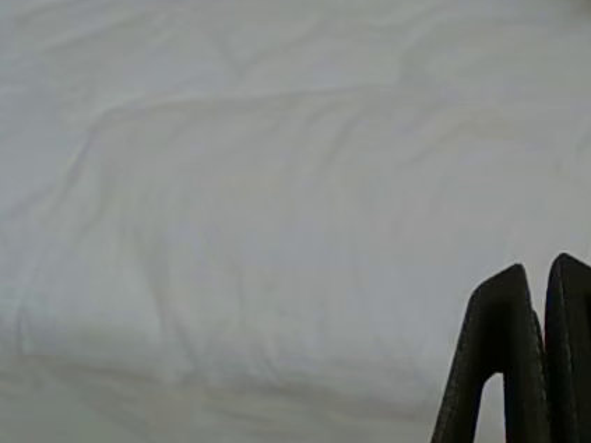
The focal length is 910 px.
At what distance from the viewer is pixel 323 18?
2.092 feet

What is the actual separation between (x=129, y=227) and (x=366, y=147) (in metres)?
0.129

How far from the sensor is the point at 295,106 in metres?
0.546

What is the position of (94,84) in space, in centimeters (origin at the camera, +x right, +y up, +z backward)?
(-12.0, 8.1, -60.6)

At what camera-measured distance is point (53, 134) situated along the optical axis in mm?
567

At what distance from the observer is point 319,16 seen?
64.2 cm

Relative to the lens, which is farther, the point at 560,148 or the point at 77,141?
the point at 77,141

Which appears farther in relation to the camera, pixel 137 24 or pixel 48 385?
pixel 137 24

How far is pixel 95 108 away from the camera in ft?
1.913

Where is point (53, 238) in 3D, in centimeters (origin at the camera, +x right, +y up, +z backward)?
(-12.2, -1.1, -50.3)

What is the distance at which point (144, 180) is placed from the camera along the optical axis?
513 millimetres

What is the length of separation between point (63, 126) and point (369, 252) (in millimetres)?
221

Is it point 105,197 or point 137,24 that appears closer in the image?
point 105,197

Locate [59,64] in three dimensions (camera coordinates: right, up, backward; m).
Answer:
(-0.146, 0.097, -0.633)

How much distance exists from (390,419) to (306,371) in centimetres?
4.5

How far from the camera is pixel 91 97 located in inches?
23.35

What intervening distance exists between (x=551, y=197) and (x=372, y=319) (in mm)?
110

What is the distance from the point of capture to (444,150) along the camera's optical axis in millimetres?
485

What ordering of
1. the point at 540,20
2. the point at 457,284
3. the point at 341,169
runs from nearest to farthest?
the point at 457,284, the point at 341,169, the point at 540,20

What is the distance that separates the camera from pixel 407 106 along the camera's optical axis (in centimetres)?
52.8

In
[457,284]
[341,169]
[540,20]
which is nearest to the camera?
[457,284]

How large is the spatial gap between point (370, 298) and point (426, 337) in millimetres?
34

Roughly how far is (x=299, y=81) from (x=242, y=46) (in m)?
0.066
